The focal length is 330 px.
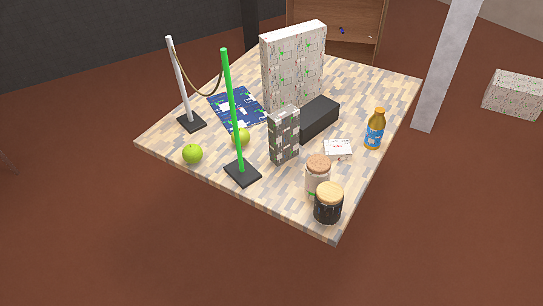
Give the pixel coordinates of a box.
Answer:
(292, 64)

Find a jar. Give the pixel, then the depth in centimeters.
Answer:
(316, 173), 84.2 centimeters

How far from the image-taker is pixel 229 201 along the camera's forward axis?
6.382ft

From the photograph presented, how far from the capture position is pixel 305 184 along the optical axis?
0.903 meters

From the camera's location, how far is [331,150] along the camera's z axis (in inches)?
40.27

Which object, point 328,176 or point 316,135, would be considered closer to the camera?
point 328,176

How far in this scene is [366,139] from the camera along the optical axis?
1.042 metres

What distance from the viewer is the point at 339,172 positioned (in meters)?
0.997

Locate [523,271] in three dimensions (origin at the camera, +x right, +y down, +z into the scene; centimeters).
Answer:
(120.8, 56.7, 158.6)

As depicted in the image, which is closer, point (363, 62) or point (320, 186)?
point (320, 186)

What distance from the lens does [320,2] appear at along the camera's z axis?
2.037m

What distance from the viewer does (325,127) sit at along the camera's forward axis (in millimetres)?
1134

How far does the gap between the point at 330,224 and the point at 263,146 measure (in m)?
0.357

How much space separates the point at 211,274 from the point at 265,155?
0.873 meters

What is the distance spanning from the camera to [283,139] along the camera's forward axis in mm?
960

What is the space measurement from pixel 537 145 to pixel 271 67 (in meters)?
2.075

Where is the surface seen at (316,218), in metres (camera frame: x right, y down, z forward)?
(0.118, 0.172, 0.869)

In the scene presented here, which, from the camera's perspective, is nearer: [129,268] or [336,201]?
[336,201]

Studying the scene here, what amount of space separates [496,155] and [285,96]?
170.1 centimetres
